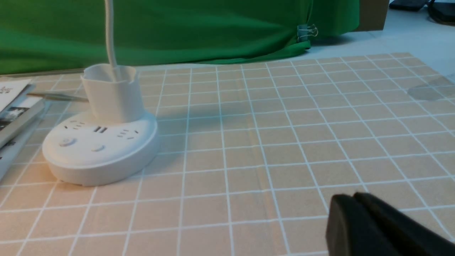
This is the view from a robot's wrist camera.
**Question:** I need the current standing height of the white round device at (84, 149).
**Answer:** 3.3 centimeters.

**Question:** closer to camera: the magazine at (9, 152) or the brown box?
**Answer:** The magazine.

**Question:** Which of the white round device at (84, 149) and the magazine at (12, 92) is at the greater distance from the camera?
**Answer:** The magazine.

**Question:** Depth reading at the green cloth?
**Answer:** 58.9 centimeters.

